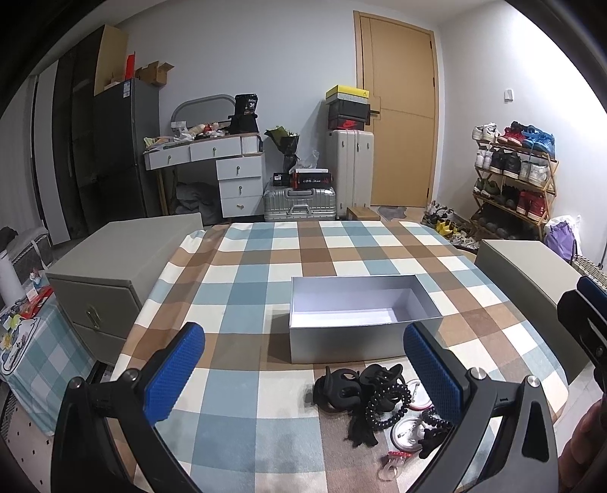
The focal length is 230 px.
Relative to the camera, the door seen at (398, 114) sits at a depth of 6.0 ft.
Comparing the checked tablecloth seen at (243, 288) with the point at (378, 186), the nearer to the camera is the checked tablecloth seen at (243, 288).
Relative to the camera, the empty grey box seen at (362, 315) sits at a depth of 1.1 ft.
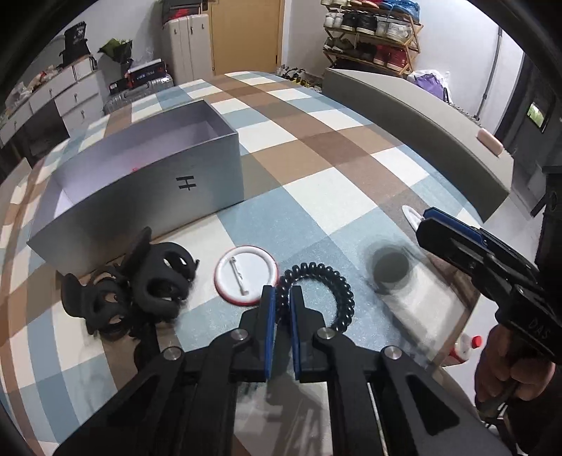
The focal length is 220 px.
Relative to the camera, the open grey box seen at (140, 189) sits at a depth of 0.4 ft.
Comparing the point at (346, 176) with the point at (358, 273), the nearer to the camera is the point at (358, 273).
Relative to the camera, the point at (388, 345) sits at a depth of 0.4 ft.
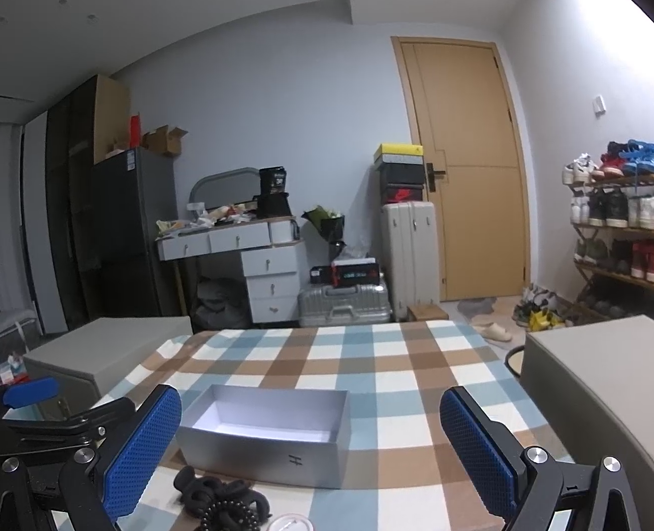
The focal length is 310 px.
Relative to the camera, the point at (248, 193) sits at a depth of 7.2 ft.
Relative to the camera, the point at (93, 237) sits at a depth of 6.4 ft.
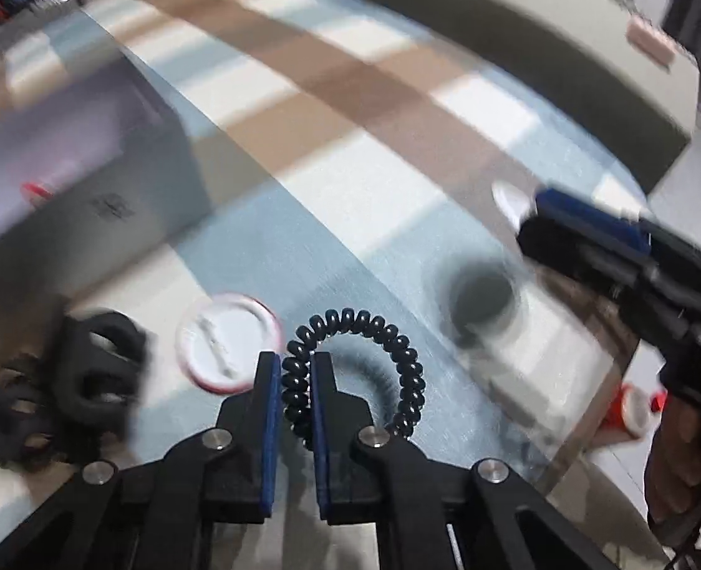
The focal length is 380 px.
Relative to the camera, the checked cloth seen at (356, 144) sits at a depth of 0.7 ft.
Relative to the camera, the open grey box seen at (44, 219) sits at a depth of 0.4 ft.
